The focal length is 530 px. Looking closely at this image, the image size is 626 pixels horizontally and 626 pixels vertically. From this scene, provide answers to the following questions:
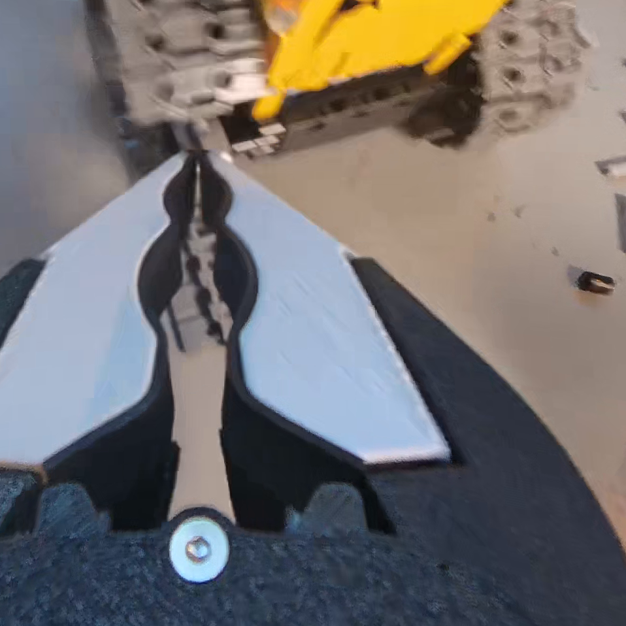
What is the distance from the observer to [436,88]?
7.44 inches

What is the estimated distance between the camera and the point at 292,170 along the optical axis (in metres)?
0.20

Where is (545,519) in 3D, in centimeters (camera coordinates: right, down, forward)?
(2.4, 2.1, 7.0)

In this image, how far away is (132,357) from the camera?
0.247 feet

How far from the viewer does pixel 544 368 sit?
0.22 m

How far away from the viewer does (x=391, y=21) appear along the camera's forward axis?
132 mm

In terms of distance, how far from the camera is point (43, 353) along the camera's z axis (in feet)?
0.24

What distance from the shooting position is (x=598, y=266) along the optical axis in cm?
23.2

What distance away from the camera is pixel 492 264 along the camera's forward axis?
21.9 cm

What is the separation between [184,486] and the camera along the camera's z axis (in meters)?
0.18
